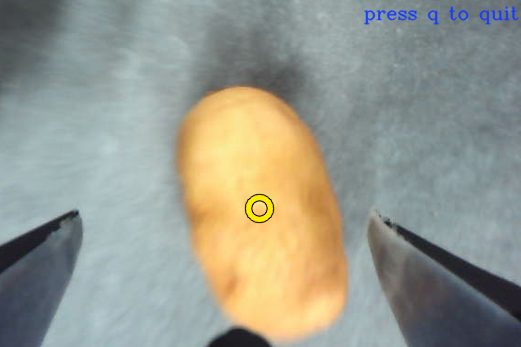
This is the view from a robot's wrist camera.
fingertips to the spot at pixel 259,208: right by 0.8cm, up by 0.2cm, forward by 1.5cm
